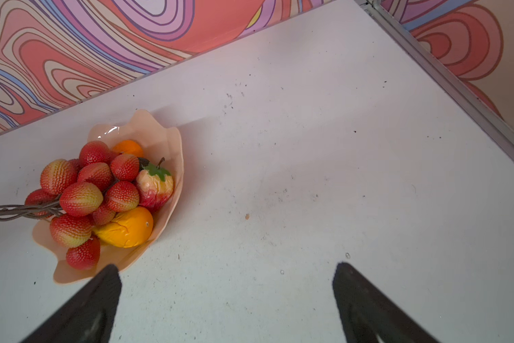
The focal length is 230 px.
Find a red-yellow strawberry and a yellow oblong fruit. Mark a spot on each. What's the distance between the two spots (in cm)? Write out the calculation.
Red-yellow strawberry: at (81, 199), depth ≈ 27.0 cm
Yellow oblong fruit: at (126, 232), depth ≈ 29.7 cm
Difference across the image ≈ 6.2 cm
Depth difference = 29.7 - 27.0 = 2.7 cm
Distance = √(difference across the image² + depth difference²) = √(6.2² + 2.7²) = 6.8 cm
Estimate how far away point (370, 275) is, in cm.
25.1
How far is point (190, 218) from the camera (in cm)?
35.0
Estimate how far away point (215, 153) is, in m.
0.40
